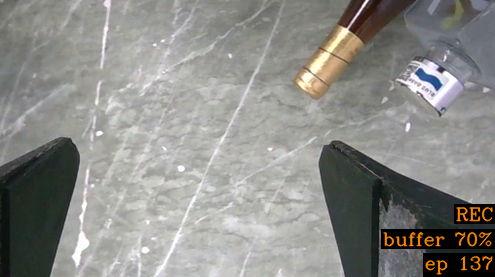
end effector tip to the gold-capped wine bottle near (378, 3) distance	25.0 centimetres
